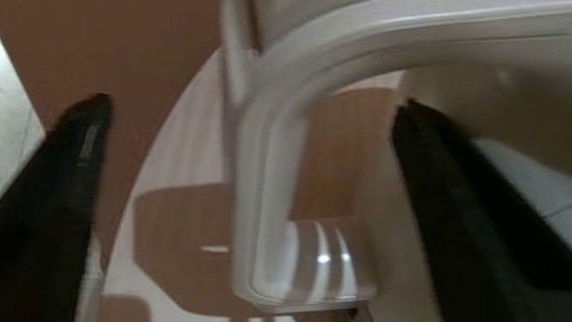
Work out whether the point at (203, 279) or the point at (282, 277) is the more distant one.
point at (203, 279)
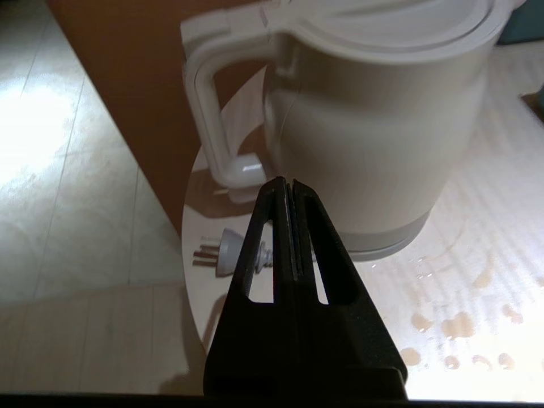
Work out whether the kettle seen at (372, 113) or the point at (102, 174) is the more distant one.
point at (102, 174)
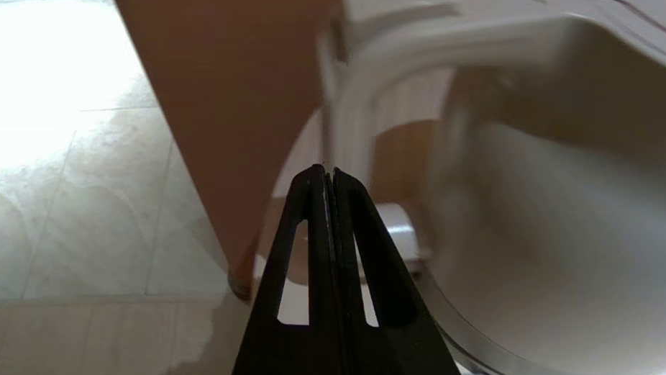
Work out whether the point at (642, 278) or the point at (631, 66) is the more distant one.
point at (642, 278)
